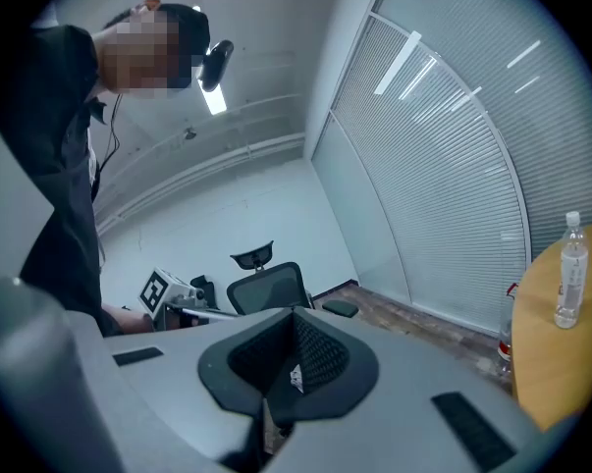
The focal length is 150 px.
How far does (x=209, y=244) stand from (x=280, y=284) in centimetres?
208.0

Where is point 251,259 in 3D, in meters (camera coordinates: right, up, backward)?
(-0.337, -0.176, -1.098)

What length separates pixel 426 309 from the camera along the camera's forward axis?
1.087 m

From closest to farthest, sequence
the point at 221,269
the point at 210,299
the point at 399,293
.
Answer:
the point at 399,293 < the point at 210,299 < the point at 221,269

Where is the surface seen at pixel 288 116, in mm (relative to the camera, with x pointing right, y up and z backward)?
(-150, 2231, -2306)

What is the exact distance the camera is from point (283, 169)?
106.38 inches

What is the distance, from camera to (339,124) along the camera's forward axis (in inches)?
56.22

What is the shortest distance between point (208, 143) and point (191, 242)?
1.882m

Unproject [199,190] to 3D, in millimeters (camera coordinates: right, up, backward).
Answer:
(-1904, 903, -2576)

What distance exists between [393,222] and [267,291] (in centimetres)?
129.9

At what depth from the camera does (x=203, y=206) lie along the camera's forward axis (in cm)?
255.2

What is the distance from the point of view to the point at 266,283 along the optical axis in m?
1.006

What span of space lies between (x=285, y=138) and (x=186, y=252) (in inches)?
108.32

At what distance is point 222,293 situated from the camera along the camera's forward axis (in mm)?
2407

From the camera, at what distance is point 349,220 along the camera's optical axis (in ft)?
6.987

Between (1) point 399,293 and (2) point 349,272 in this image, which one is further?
(2) point 349,272

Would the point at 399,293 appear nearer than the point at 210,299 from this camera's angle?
Yes

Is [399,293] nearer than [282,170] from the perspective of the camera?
Yes

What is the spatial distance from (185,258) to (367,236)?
10.216 ft

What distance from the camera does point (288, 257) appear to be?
2.553 meters

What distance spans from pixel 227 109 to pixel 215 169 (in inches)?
39.19

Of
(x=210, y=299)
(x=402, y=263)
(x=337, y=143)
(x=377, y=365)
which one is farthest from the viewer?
(x=210, y=299)

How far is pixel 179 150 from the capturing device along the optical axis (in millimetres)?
2099
